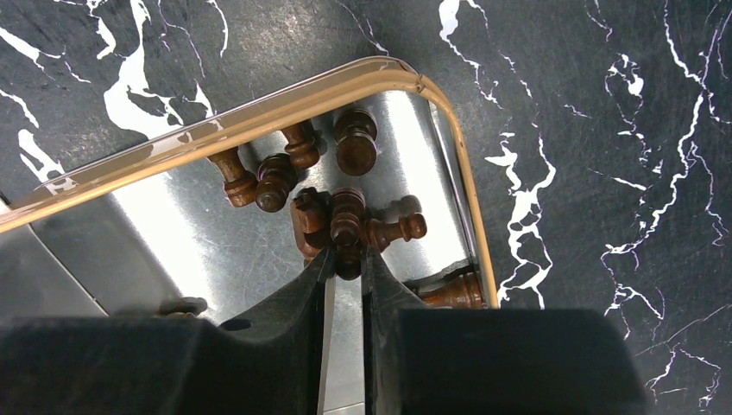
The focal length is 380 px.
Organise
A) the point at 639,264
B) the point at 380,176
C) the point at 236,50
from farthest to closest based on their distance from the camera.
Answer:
1. the point at 639,264
2. the point at 380,176
3. the point at 236,50

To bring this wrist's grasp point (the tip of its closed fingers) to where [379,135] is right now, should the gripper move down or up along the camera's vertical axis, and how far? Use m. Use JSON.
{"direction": "up", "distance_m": 0.048}

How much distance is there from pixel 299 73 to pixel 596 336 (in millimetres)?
134

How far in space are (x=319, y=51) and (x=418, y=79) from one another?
59 mm

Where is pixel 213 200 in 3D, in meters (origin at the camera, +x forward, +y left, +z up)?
(0.162, 0.067, 0.005)

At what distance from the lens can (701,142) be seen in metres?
0.161

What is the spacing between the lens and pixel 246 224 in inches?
6.64

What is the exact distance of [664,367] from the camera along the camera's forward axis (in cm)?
22.9

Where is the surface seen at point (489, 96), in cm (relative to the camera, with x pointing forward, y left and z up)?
(14.8, -4.9, 4.6)

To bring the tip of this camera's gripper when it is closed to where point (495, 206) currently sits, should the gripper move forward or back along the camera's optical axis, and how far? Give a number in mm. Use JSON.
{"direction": "forward", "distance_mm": 22}

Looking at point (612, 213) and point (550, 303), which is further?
point (550, 303)

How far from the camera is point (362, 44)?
138 millimetres

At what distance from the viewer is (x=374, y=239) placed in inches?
5.93

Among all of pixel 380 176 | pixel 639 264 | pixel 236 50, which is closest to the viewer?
pixel 236 50

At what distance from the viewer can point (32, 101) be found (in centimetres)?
14.4

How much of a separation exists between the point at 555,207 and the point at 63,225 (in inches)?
8.77

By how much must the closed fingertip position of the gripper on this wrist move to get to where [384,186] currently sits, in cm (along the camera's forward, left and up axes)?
(1.3, -1.6, 2.8)

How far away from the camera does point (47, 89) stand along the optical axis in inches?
5.58

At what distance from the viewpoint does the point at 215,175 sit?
6.20 inches

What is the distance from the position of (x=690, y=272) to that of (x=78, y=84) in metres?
0.297

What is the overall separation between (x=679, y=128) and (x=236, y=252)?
0.203 m

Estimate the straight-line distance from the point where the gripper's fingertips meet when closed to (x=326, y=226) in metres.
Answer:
0.014

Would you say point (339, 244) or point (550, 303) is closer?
point (339, 244)

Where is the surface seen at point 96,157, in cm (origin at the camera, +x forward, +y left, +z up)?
(15.5, 11.3, 2.2)

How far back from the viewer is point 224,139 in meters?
0.097

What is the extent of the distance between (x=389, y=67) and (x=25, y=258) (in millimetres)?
170

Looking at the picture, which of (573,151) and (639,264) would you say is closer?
(573,151)
